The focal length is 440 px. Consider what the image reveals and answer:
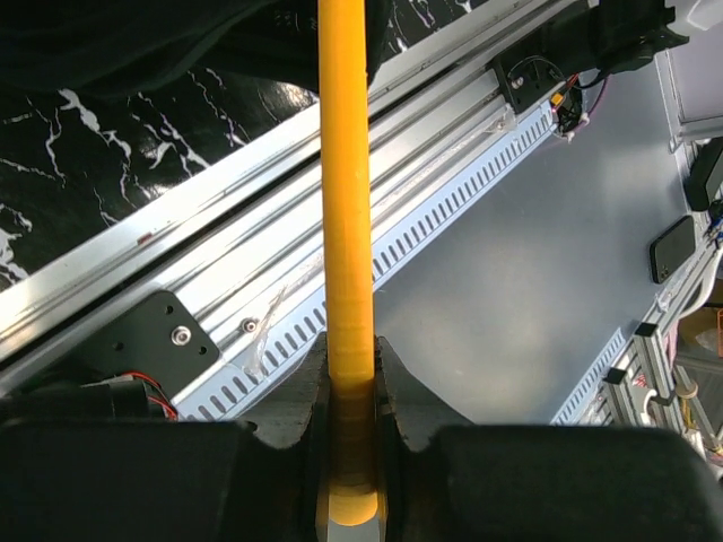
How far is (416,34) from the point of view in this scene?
427 mm

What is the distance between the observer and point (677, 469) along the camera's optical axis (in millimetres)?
31

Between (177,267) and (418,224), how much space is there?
233mm

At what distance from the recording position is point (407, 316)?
0.45 m

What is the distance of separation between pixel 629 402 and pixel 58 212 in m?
0.77

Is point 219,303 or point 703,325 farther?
point 703,325

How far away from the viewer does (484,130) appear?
0.49m

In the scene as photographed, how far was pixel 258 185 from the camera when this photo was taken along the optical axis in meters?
0.36

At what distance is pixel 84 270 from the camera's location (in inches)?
11.60

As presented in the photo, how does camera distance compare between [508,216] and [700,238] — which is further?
[700,238]

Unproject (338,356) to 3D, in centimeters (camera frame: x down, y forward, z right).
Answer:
(1.9, 10.3, -0.6)

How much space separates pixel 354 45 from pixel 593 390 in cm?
70.2

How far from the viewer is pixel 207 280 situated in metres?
0.34

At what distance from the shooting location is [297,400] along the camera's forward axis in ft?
0.27

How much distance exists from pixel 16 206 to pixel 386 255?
288mm

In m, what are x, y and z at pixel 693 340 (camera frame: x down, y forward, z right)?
(0.375, 2.499, 1.894)

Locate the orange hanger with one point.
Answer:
[342, 169]

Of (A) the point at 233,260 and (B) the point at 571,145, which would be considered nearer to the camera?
(A) the point at 233,260
